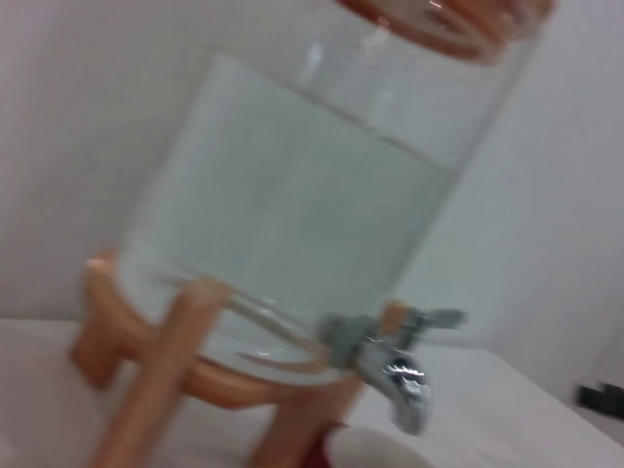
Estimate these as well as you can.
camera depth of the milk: not found
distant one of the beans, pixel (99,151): not found
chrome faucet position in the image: (389,364)
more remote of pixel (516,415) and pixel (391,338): pixel (516,415)
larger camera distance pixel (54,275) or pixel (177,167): pixel (54,275)
